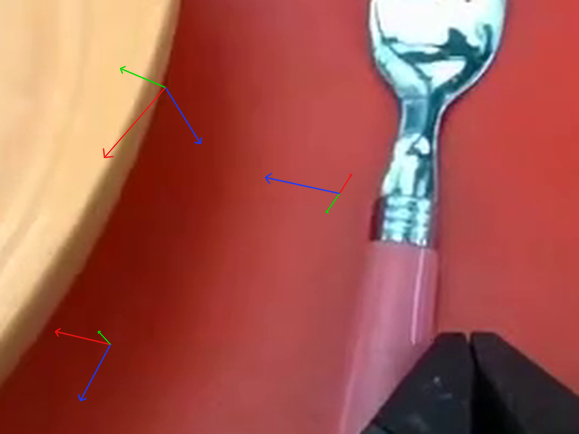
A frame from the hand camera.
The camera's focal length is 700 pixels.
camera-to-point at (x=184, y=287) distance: 5.0 inches
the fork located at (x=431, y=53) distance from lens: 5.2 inches
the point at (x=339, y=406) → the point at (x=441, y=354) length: 1.0 inches
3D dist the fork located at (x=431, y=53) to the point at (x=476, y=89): 0.4 inches
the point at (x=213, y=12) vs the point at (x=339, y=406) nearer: The point at (x=339, y=406)
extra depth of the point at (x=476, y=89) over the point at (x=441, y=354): 1.6 inches
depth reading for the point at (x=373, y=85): 5.4 inches
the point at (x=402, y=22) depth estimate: 5.4 inches
